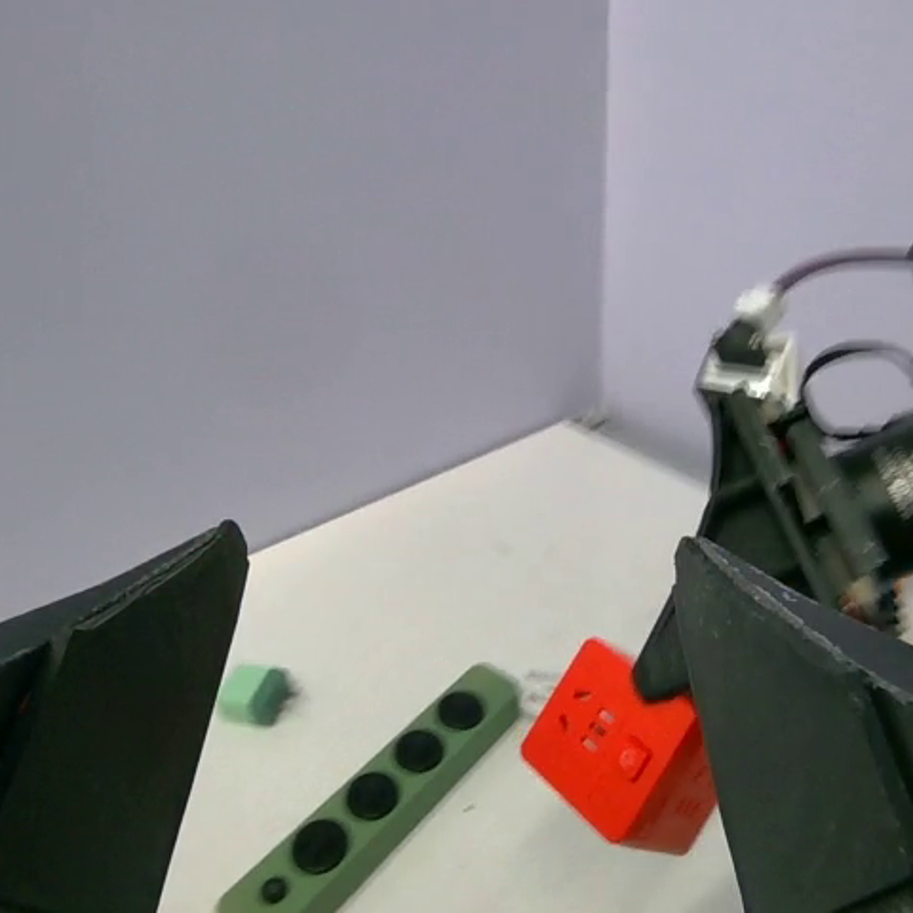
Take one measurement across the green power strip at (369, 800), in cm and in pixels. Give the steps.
True size ≈ 5.2 cm
Opposite edges: (350, 779), (404, 838)
Size in pixels = sqrt((404 - 350)^2 + (838 - 779)^2) = 80 px
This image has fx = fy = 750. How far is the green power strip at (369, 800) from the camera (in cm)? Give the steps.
Depth = focal length * true size / size in pixels = 750 * 5.2 / 80 = 48.8 cm
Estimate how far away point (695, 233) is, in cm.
83.2
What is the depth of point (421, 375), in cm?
83.1
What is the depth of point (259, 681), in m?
0.583
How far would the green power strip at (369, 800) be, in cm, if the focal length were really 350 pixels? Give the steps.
Depth = focal length * true size / size in pixels = 350 * 5.2 / 80 = 22.8 cm
